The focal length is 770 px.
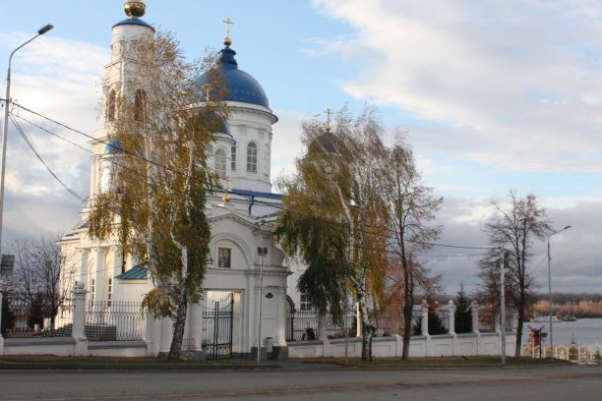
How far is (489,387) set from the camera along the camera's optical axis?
2088 cm

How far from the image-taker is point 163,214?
2775 cm

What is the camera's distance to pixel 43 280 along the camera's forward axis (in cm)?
5477

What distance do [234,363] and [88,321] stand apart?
857 centimetres

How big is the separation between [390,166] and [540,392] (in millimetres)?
16535

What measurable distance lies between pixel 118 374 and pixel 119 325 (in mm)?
9884

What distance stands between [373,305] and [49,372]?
1966cm

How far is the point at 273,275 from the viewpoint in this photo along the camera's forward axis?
107ft

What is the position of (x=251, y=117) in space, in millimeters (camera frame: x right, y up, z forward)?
(-3159, 5286, 48737)

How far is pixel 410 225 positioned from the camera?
35096 millimetres

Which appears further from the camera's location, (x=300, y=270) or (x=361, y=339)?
(x=300, y=270)

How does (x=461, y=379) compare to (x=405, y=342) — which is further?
(x=405, y=342)

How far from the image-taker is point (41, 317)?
45565mm

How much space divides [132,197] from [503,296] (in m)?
19.7

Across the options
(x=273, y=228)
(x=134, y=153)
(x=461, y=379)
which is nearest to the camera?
(x=461, y=379)

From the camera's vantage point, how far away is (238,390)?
16.4 m

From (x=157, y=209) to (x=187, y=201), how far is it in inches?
45.1

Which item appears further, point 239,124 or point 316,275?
point 239,124

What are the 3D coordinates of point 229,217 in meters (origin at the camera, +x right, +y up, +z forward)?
(-2.93, -0.71, 31.54)

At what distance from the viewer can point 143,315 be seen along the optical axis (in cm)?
2939

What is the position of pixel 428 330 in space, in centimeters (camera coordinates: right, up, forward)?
(751, -768, 4540)

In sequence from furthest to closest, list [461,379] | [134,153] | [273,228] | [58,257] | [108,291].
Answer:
[58,257]
[108,291]
[273,228]
[134,153]
[461,379]

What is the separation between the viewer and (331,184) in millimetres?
34886
